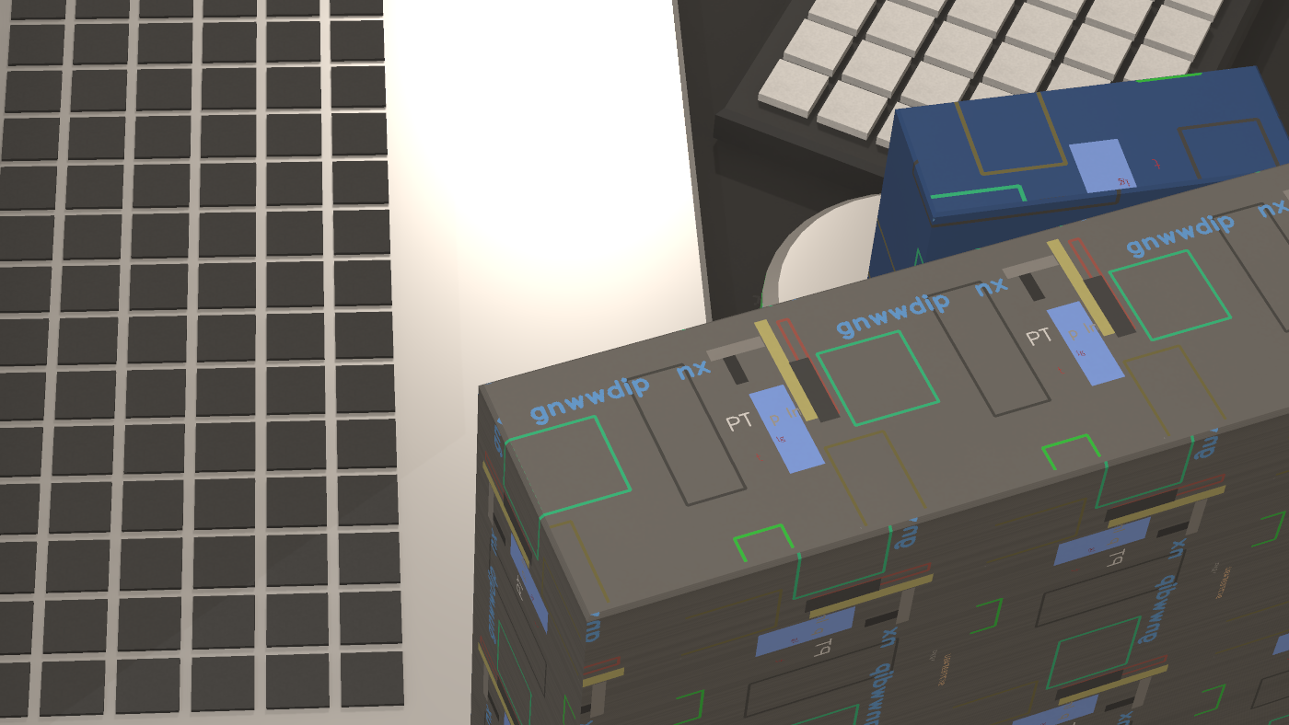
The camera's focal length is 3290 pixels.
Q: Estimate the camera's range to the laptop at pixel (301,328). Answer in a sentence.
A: The laptop at pixel (301,328) sits 91.5 centimetres from the camera.
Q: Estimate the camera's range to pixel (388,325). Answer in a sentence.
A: Pixel (388,325) sits 91.8 centimetres from the camera.
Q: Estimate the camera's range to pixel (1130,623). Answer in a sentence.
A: Pixel (1130,623) sits 62.9 centimetres from the camera.
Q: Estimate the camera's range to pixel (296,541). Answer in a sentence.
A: Pixel (296,541) sits 87.0 centimetres from the camera.
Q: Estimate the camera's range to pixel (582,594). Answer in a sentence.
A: Pixel (582,594) sits 55.7 centimetres from the camera.
